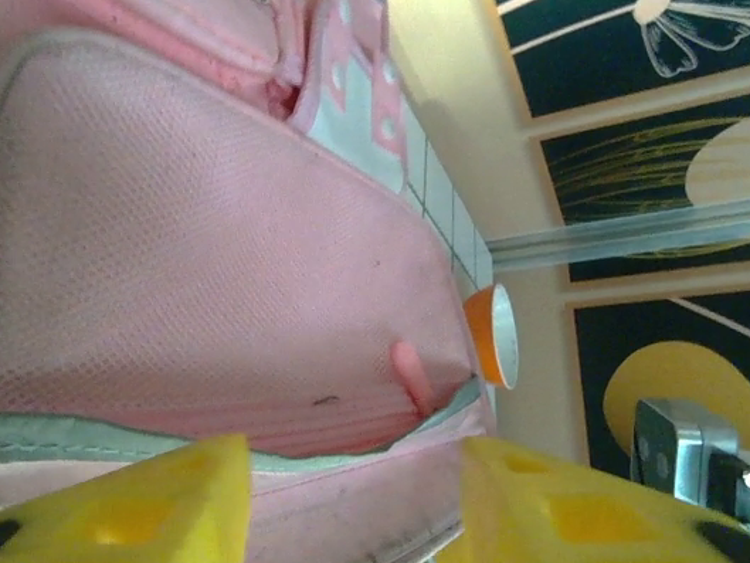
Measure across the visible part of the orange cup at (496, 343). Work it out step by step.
Physical size: about 11.4 cm
Edges: (483, 290), (507, 388)
Size in the image = sqrt((507 - 483)^2 + (388 - 290)^2) = 101 px
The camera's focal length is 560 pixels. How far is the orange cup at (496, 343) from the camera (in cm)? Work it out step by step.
Depth = focal length * physical size / size in the image = 560 * 11.4 / 101 = 63.2 cm
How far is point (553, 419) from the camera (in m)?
0.78
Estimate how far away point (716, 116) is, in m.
0.65
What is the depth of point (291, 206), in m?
0.21
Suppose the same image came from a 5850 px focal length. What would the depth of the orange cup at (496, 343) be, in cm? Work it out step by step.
Depth = focal length * physical size / size in the image = 5850 * 11.4 / 101 = 660.3 cm
